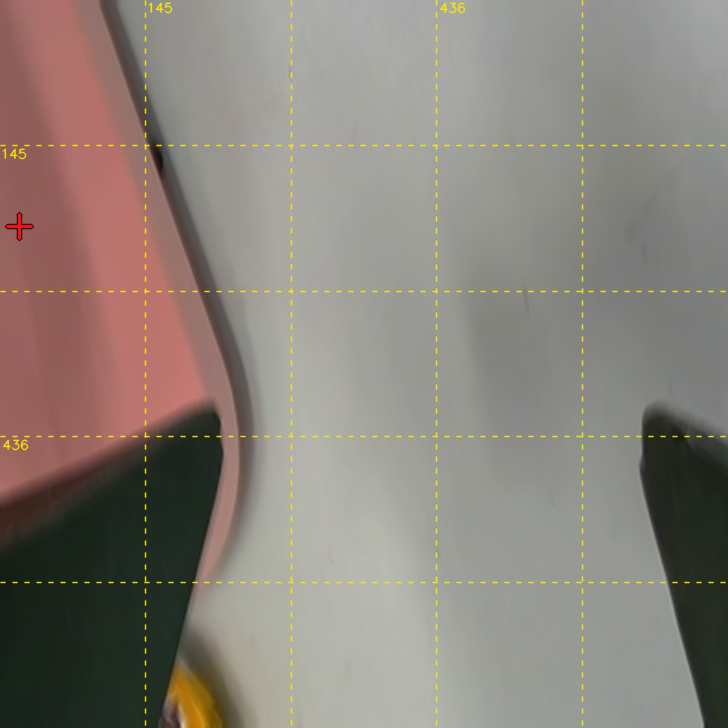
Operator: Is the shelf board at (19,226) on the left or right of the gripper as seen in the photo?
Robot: left
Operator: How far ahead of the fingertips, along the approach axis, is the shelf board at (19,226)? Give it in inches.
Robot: about 6.0 inches
